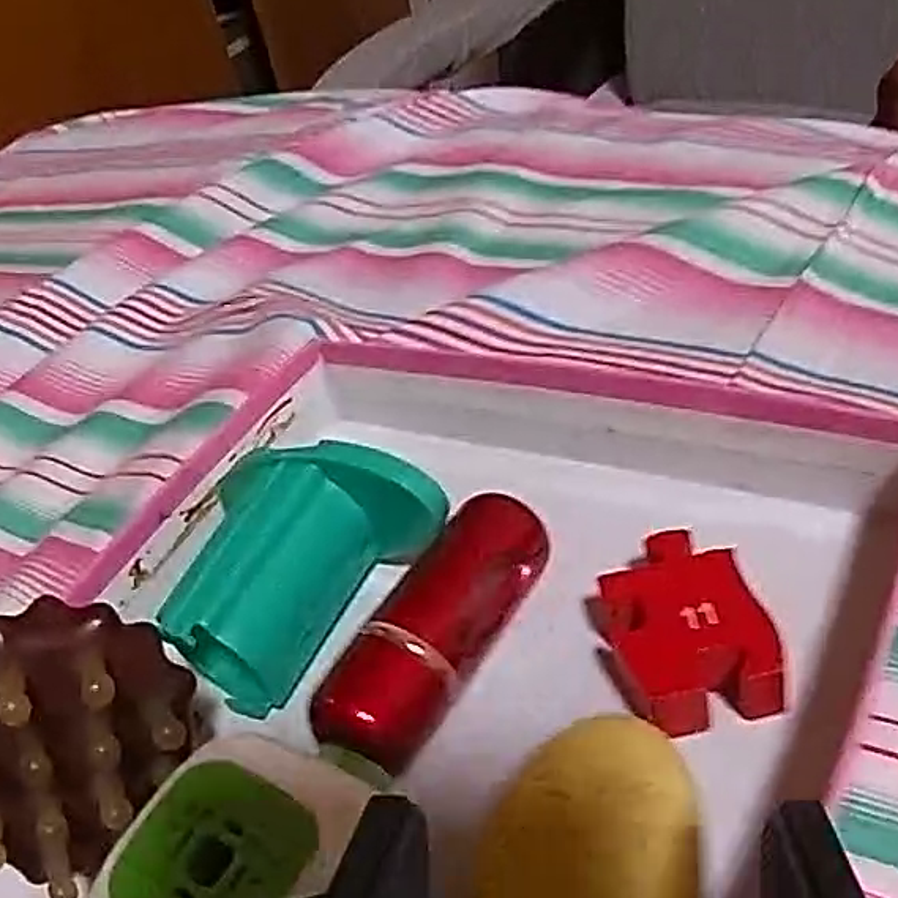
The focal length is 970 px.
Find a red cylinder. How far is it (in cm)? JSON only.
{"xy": [441, 632], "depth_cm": 20.4}
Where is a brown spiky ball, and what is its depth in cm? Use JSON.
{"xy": [54, 726], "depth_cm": 16.5}
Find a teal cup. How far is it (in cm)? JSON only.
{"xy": [283, 584], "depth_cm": 21.3}
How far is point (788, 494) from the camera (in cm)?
23.9
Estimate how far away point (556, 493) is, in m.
0.256
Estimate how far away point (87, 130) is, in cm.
60.4
